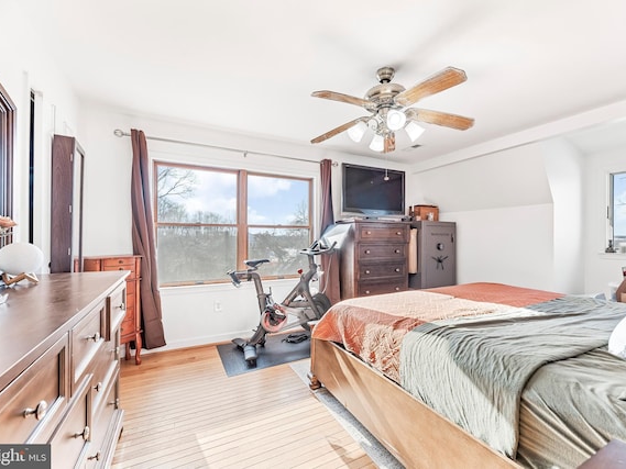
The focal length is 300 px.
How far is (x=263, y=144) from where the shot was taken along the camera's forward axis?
3.90 meters

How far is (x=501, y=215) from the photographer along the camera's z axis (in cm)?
408

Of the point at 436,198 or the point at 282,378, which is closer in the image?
the point at 282,378

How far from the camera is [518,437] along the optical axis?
1058 mm

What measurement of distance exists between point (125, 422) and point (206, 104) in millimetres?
2655

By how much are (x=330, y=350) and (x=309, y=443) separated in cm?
59

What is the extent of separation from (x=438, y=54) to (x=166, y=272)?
336 cm

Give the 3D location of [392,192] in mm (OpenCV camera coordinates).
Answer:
(1227, -644, 4591)

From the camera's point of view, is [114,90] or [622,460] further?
[114,90]

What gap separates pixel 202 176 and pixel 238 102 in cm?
117

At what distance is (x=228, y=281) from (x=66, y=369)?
286 cm

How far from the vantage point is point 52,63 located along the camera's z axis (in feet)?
7.17

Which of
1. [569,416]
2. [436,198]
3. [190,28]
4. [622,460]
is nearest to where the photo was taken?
[622,460]

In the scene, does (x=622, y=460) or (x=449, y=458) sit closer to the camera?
(x=622, y=460)

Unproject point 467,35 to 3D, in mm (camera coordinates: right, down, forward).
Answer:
(954, -1230, 1821)

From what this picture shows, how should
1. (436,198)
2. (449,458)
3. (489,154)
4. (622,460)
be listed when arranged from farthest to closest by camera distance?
1. (436,198)
2. (489,154)
3. (449,458)
4. (622,460)

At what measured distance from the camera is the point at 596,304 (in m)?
2.04

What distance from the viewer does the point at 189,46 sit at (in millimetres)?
2028

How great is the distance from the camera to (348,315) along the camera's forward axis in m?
2.16

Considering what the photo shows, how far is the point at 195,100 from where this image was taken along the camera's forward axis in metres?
2.84

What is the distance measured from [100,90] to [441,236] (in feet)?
14.4

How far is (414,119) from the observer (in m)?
2.28

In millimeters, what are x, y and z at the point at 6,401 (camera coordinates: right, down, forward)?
(-568, 310, 588)
